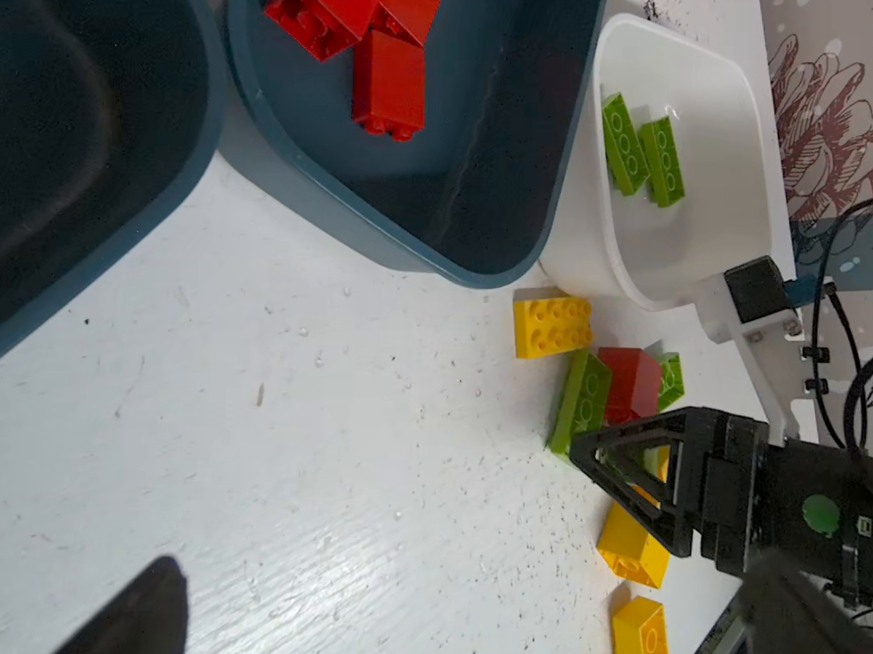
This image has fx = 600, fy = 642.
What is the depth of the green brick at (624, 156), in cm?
43.1
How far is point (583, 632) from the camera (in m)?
0.375
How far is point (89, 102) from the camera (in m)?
0.203
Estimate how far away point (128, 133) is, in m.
0.201
